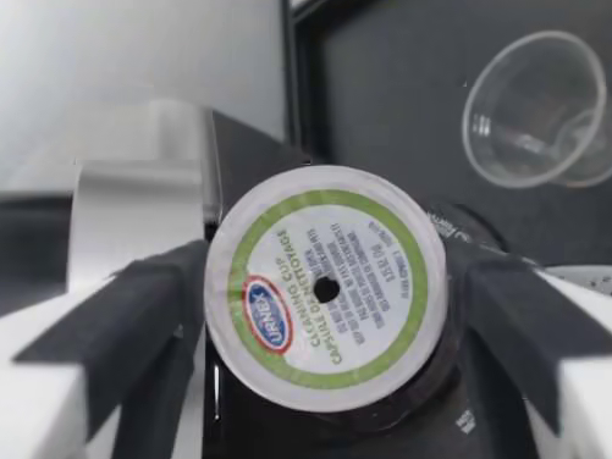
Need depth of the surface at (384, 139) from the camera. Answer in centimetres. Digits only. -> 68.8
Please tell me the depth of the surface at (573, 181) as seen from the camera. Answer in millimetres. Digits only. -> 513
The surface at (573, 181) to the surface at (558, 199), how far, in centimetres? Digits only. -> 2.5
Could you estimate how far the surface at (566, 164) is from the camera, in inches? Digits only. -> 17.4
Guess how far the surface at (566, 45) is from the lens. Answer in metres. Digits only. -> 0.475
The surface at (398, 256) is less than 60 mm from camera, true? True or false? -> False.
